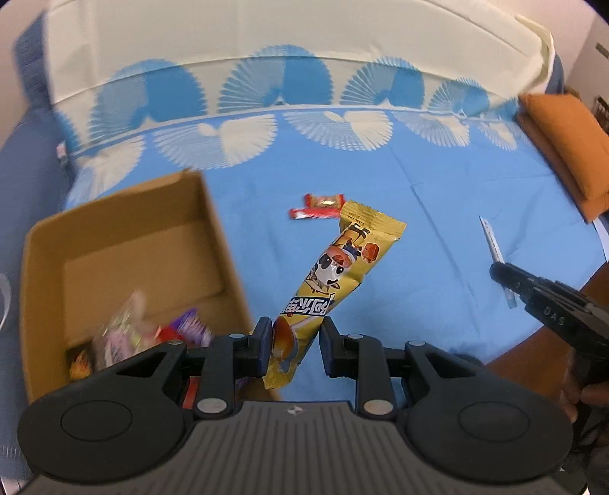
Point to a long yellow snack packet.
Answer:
(335, 274)

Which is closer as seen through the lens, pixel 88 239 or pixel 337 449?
pixel 337 449

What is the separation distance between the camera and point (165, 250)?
39.6 cm

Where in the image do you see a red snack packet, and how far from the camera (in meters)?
(318, 211), 0.491 meters

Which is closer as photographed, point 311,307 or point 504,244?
point 311,307

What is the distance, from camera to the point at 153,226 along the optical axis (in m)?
0.40

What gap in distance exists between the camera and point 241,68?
50.1 centimetres

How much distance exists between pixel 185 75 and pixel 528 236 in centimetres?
86.6

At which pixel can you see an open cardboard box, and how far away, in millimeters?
[221, 245], 306 millimeters

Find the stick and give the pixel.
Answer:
[491, 240]

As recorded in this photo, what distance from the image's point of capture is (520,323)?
420mm

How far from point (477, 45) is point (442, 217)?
0.62 meters

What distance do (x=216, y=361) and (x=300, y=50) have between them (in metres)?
0.64

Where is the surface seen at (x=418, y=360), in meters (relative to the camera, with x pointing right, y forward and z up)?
(0.039, 0.082, -0.035)

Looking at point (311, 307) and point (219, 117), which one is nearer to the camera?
point (311, 307)

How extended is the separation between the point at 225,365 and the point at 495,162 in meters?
0.88

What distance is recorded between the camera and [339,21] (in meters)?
0.47

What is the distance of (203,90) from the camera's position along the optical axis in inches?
20.03

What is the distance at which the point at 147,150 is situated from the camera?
0.53 m

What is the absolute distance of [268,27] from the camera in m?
0.45

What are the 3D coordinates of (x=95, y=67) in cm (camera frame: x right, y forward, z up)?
(-40.4, 36.0, 37.4)
